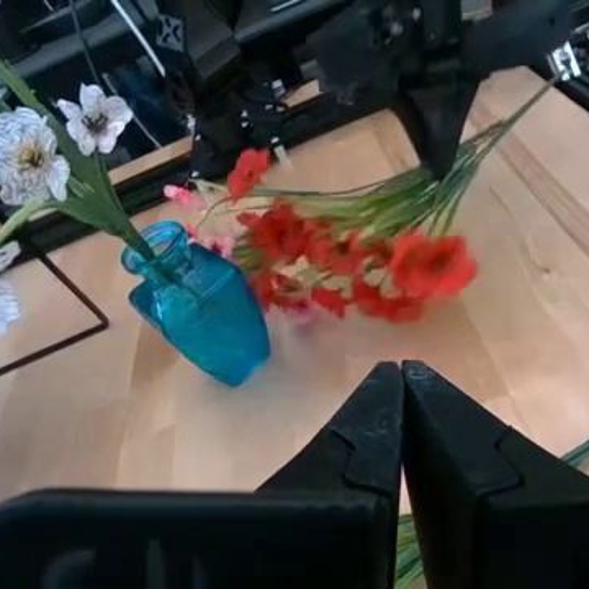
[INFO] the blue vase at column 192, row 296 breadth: 6.6 cm
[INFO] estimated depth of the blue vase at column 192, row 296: 35.2 cm
